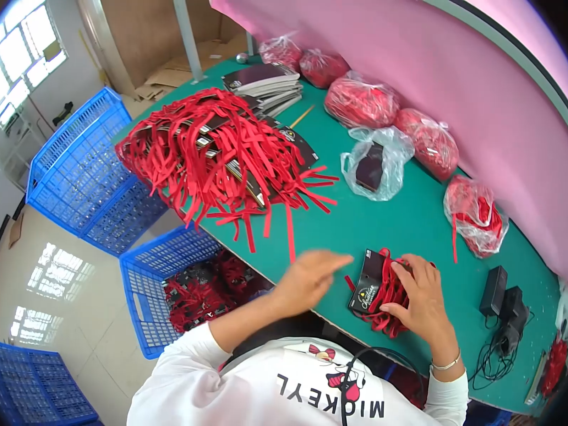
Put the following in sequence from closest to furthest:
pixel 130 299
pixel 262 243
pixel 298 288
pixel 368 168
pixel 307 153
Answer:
1. pixel 298 288
2. pixel 262 243
3. pixel 307 153
4. pixel 368 168
5. pixel 130 299

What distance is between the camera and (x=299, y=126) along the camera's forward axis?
653mm

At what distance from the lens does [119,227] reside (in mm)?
1332

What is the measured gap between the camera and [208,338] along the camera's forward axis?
0.330m

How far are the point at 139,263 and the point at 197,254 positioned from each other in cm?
36.8

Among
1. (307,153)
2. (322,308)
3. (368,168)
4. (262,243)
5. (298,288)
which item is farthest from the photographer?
(368,168)

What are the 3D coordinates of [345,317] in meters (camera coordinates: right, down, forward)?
(0.123, 0.207, 0.383)

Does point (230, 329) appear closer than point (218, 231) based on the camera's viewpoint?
Yes

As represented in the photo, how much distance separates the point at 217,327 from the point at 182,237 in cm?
74.0

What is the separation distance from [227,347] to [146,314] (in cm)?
86.0

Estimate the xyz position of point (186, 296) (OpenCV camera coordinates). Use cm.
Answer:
(-57.1, 48.9, 111.8)

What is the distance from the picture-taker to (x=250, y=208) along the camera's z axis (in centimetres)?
47.7

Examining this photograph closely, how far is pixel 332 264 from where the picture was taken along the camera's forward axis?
34.0 cm

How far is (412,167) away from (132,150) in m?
0.890

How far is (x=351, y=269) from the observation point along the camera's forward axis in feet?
1.393

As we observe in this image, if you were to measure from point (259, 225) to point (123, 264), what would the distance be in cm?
90.3

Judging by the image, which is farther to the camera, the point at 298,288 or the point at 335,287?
the point at 335,287

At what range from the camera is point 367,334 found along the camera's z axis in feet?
1.204

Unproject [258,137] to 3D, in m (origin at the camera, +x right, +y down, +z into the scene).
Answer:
(-0.061, -0.185, 0.506)

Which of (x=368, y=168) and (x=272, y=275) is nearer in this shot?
(x=272, y=275)

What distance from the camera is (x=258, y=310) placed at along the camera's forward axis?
0.335m

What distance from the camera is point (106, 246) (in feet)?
4.341

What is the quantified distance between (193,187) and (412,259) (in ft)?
1.667
